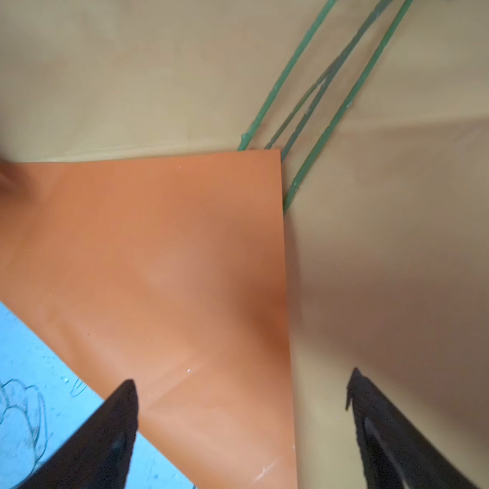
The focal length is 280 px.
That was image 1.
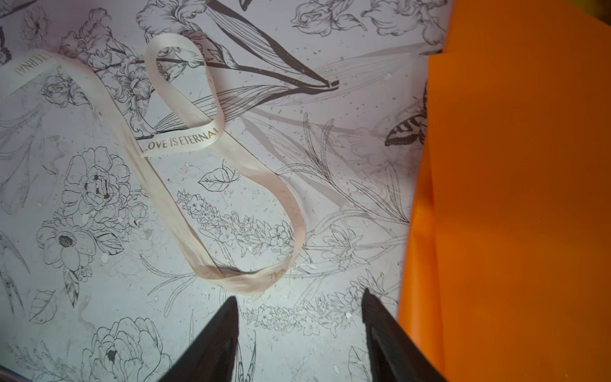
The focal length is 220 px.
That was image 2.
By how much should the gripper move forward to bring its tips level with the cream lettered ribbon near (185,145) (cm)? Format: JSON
{"answer_cm": 19.5}

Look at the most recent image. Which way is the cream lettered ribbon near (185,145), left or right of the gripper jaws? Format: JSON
{"answer": "left"}

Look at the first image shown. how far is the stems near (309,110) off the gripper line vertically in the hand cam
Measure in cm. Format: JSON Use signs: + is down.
{"down_cm": -7.5}

